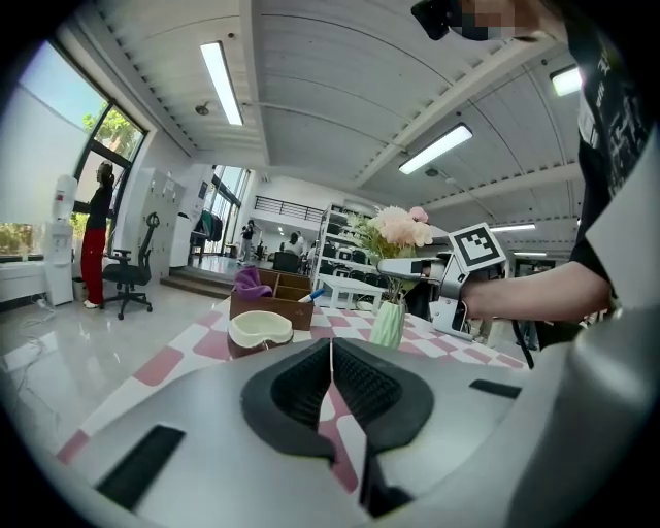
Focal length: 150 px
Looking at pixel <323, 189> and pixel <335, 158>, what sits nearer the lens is pixel <335, 158>.
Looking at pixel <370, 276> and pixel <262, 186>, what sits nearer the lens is pixel <370, 276>.
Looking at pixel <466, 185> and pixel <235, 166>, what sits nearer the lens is pixel <466, 185>.
